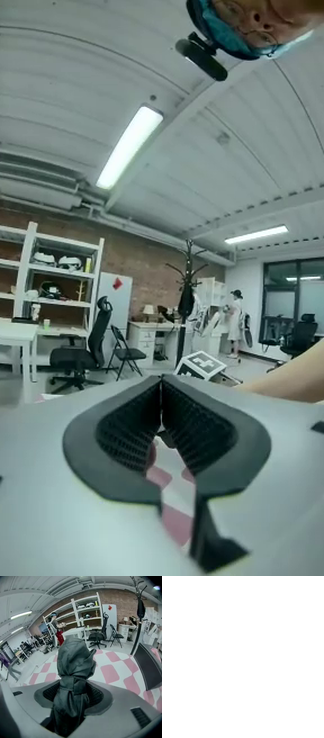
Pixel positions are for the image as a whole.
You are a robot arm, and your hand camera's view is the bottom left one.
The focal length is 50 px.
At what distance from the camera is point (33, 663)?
69.56 inches

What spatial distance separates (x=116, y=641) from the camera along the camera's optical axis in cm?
196.3

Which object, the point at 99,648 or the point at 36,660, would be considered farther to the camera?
the point at 36,660

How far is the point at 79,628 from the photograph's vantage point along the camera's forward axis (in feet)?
4.878

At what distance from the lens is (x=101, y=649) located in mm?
1731

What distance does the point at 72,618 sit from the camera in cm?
224.3

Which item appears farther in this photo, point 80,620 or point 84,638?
point 84,638

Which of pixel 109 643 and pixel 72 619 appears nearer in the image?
pixel 109 643

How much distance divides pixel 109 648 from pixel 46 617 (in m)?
3.814

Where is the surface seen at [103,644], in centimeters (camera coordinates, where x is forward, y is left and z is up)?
(174.0, -87.7, 45.5)

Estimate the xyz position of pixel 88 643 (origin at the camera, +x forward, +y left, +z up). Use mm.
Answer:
(2204, -370, 626)

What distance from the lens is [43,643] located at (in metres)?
3.496

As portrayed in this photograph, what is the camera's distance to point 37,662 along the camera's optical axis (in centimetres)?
180.7

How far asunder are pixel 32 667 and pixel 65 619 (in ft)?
10.620

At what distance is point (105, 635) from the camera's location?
140.0 cm

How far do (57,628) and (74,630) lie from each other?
59.8cm

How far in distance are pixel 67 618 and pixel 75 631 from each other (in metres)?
2.024

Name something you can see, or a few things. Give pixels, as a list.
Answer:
- folded black umbrella (75, 668)
